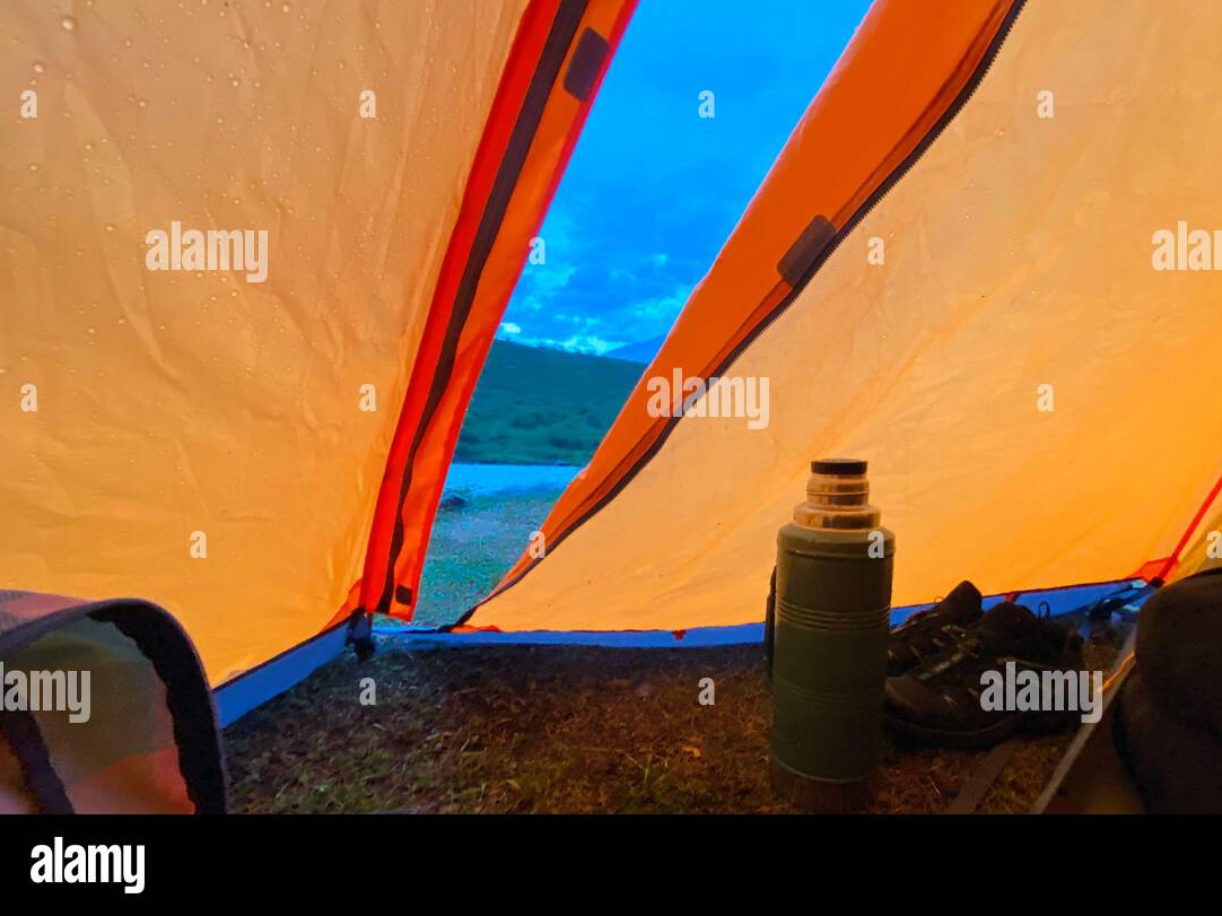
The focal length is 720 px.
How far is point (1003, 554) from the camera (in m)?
1.01
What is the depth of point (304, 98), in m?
0.55
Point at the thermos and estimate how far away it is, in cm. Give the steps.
Pixel: (831, 640)
Edge pixels: (823, 811), (840, 459)
Apparent span = sqrt((840 - 823)^2 + (811 - 459)^2) = 352 px
Actual span ≈ 30.6 cm
Depth = focal length * actual span / apparent span = 720 * 30.6 / 352 = 62.6 cm
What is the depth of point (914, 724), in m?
0.74
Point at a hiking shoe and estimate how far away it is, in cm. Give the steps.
Pixel: (963, 686)
Edge pixels: (892, 727), (1075, 635)
Apparent span = sqrt((1075 - 892)^2 + (727 - 635)^2) = 205 px
Actual span ≈ 22.3 cm
Depth = focal length * actual span / apparent span = 720 * 22.3 / 205 = 78.3 cm
